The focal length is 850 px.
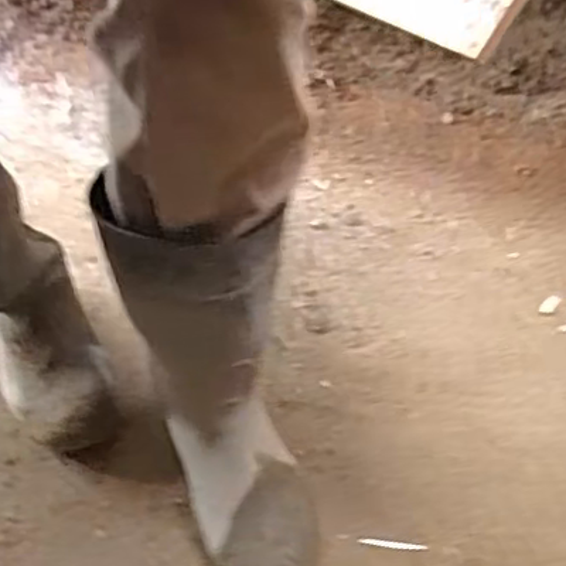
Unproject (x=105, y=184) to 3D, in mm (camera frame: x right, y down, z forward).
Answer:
(-115, -62, 602)

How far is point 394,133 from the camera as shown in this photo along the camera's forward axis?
1206mm

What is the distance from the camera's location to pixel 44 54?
1.386 meters

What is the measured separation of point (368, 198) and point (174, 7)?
0.678 meters

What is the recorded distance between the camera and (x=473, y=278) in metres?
0.986

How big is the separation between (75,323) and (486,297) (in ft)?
1.475

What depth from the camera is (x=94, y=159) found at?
1247mm

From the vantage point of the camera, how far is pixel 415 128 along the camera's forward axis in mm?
1203

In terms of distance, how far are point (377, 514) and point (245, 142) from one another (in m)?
0.426

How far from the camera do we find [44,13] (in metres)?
1.426

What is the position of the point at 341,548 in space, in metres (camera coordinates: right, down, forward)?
(0.055, 0.250, 0.771)

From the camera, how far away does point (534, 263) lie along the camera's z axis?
39.59 inches

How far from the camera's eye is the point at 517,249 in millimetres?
1015

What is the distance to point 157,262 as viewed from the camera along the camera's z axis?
596 millimetres

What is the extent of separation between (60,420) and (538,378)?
19.45 inches

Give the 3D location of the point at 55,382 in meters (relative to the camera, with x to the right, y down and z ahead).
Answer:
(-0.225, 0.104, 0.881)
